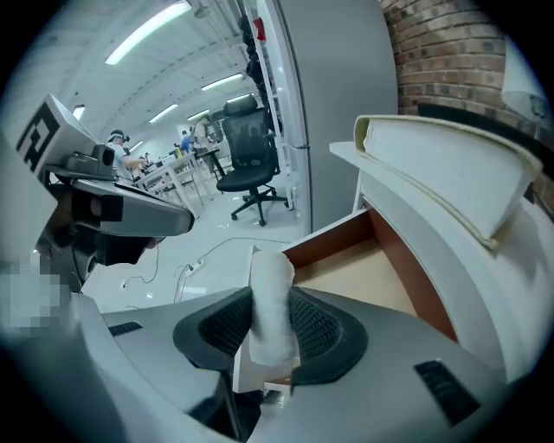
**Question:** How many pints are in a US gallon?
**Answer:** 8 pints

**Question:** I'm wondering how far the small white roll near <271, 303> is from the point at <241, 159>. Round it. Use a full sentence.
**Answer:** A straight line from the point at <241, 159> to the small white roll near <271, 303> would be 148 cm long.

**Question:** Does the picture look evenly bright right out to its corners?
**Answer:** No, the corners fall off to black around the wide, rounded view.

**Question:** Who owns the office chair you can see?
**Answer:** Can't tell from the photo.

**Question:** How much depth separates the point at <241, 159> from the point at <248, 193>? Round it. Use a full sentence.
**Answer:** Taking the point at <241, 159> as the reference, the point at <248, 193> is farther away by 53 cm.

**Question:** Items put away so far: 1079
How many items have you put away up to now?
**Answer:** I have put away 1079 items so far.

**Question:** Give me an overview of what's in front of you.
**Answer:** My gripper is holding a soft white object above an open drawer in a white cabinet. Behind it are a tall grey cabinet or appliance, a brick-patterned wall and a black office chair. Further back is a bright room with ceiling lights, tables and a few people.

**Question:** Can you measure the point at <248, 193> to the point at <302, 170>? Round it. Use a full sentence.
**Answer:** The distance separating the point at <248, 193> and the point at <302, 170> is roughly 137 cm.

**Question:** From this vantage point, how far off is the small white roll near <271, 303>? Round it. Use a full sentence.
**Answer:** Along the camera's viewing axis, the small white roll near <271, 303> is 9 cm out.

